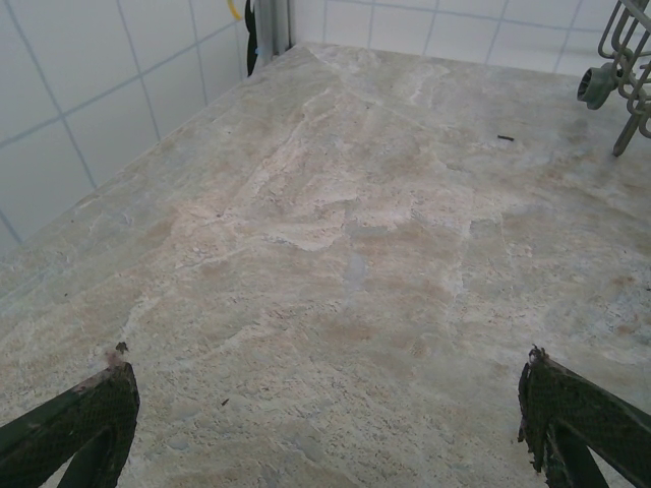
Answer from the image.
Prompt: How close are the fingertips to the dish rack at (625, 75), distance-wise? Round it.
Response: About 36cm

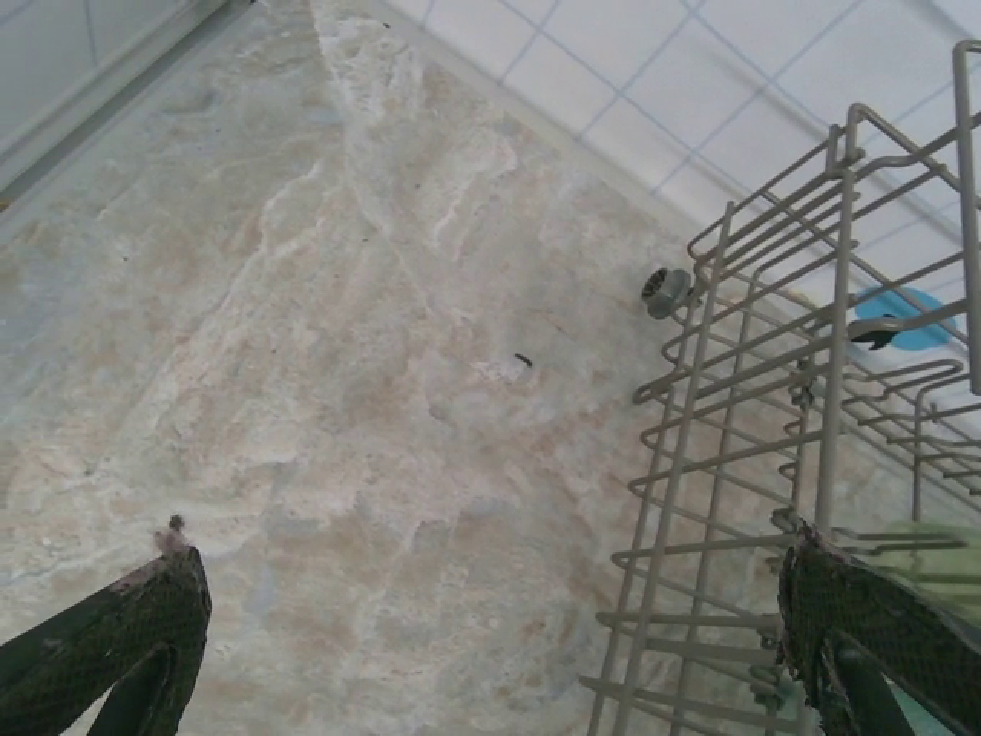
Prompt: How close are the fingertips to the dish rack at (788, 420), distance-wise? Round it.
Response: About 40cm

